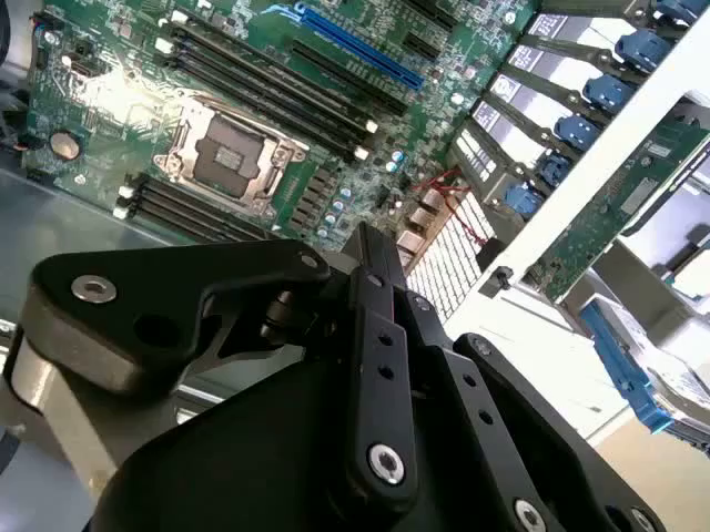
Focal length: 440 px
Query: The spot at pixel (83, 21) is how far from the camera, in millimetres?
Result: Roughly 290 mm.
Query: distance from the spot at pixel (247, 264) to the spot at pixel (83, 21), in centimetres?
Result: About 29.9 cm.
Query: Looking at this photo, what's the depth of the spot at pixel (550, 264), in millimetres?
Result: 349 mm from the camera.
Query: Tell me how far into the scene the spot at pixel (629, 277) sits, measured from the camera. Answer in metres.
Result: It's about 0.330 m away.
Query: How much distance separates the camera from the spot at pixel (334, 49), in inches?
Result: About 11.7 in from the camera.
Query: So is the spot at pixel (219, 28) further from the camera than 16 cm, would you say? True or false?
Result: true
